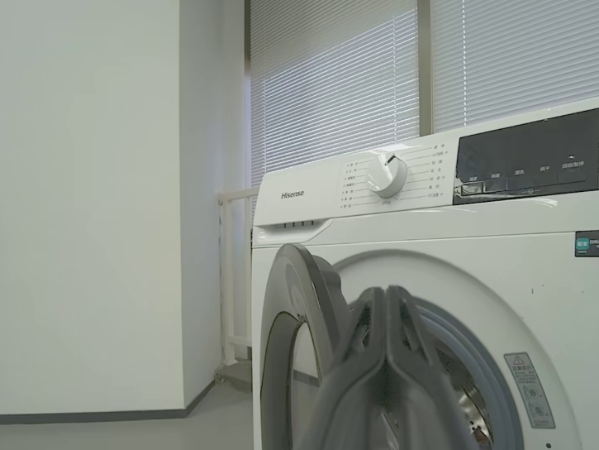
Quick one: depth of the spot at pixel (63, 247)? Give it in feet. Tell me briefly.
It's 5.6 feet away.
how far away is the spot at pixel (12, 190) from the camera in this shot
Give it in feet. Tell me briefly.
Estimated at 5.5 feet.
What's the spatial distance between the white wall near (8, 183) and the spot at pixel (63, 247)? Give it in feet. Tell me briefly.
roughly 1.0 feet
